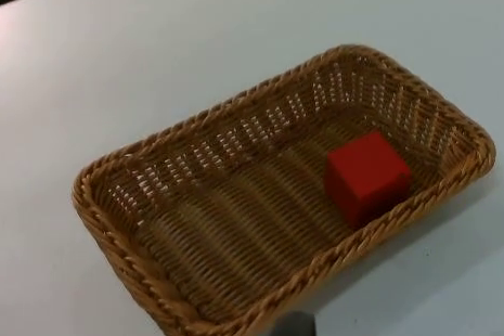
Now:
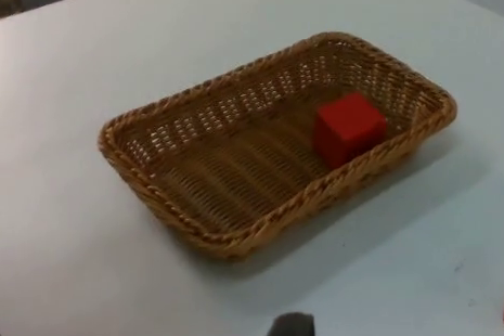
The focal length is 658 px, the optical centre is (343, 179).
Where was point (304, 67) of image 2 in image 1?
[317, 87]
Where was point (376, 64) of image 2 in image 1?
[402, 87]
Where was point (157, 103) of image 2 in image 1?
[145, 141]
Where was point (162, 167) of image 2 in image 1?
[151, 212]
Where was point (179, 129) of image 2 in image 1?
[171, 169]
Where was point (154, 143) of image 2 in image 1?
[141, 187]
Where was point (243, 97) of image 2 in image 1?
[246, 126]
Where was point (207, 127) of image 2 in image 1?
[204, 164]
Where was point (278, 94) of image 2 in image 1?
[287, 121]
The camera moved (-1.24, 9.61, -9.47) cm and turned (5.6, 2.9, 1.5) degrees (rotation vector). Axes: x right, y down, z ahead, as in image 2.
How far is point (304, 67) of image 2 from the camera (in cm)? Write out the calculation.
Same point in image 1: (317, 87)
Lens distortion: small
With the camera's turn undone = (317, 87) rotated by (-5.6, -2.9, -1.5) degrees = (282, 153)
Disparity in y = 153 − 67 = 86 px
Pixels from centre = 153 − 179 = -26 px
Depth = (focal length × move down − pixels from centre × move ahead) ÷ disparity = (658 × 9.61 − (-26) × (-9.47)) ÷ 86 = (6323.38 − 246.22) ÷ 86 = 6077.16 ÷ 86 = 70.7 cm
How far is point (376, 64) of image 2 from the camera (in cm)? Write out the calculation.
Same point in image 1: (402, 87)
Lens distortion: small
With the camera's turn undone = (402, 87) rotated by (-5.6, -2.9, -1.5) degrees = (367, 151)
Disparity in y = 151 − 64 = 87 px
Pixels from centre = 151 − 179 = -28 px
Depth = (focal length × move down − pixels from centre × move ahead) ÷ disparity = (658 × 9.61 − (-28) × (-9.47)) ÷ 87 = (6323.38 − 265.16) ÷ 87 = 6058.22 ÷ 87 = 69.6 cm
